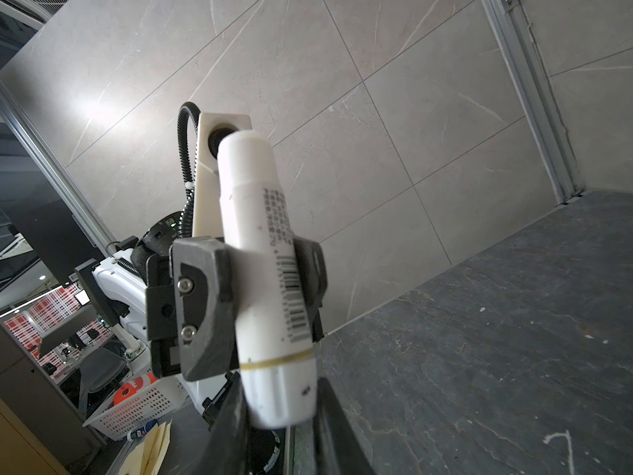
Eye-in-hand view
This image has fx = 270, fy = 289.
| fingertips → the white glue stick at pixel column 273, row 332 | 1.1 in |
